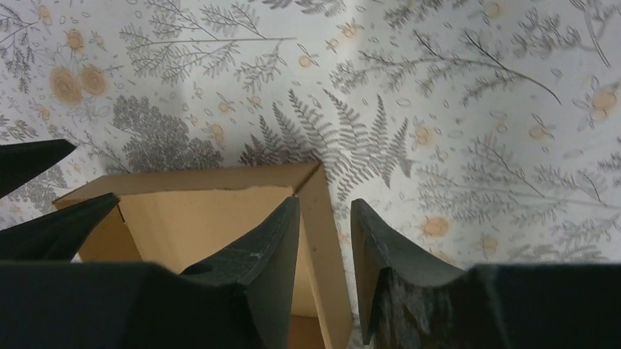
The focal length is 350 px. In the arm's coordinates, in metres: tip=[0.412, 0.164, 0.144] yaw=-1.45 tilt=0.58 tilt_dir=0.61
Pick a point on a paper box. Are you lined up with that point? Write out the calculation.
Paper box: pixel (185, 211)
Where the gripper would land: (377, 122)
Error right in the picture ≈ -0.200 m
Error up in the picture ≈ -0.112 m
Picture right, in the arm's axes = (cos(yaw), sin(yaw)) = (cos(-1.45), sin(-1.45)) = (0.121, -0.993)
Picture up, in the arm's axes = (-sin(yaw), cos(yaw)) = (0.993, 0.121)
Move = error right × picture right + error up × picture up = -0.200 × (0.121, -0.993) + (-0.112) × (0.993, 0.121) = (-0.135, 0.185) m
Target = tip + move = (0.412, 0.164) + (-0.135, 0.185) = (0.277, 0.349) m
Length of the move = √((-0.135)² + 0.185²) = 0.229 m
Lined up (within 0.02 m)? 0.229 ≥ 0.02, so no
